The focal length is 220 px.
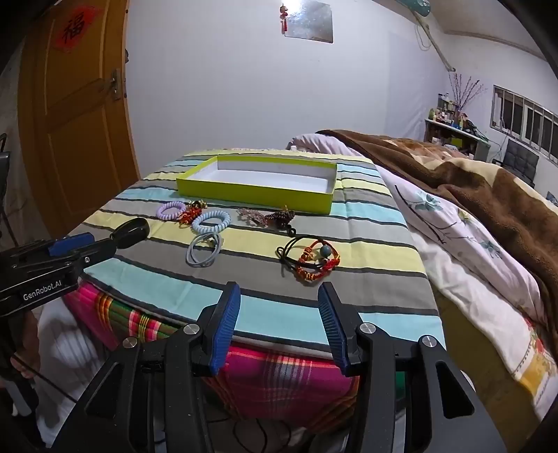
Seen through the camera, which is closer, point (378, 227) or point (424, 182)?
point (378, 227)

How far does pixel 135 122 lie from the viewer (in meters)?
1.062

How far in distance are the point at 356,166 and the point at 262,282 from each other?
0.412 meters

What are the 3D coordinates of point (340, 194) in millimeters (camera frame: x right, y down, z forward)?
(110, -68, 358)

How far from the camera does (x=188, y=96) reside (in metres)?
1.094

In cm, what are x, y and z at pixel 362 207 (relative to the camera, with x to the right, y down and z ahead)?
(13.4, -4.2, 31.7)

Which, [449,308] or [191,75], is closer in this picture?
[449,308]

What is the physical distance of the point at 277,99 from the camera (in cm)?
127.8

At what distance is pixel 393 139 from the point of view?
2.848 feet

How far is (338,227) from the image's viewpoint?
28.0 cm

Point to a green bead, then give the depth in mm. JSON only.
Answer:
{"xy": [325, 251], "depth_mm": 224}

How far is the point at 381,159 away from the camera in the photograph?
2.197ft

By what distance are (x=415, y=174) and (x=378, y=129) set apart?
52.95 inches

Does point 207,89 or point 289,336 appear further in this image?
point 207,89

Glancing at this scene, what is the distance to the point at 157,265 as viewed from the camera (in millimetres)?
217

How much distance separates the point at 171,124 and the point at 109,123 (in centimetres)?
46.5

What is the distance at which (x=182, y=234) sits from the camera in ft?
0.883

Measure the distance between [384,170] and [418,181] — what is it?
15.6 cm
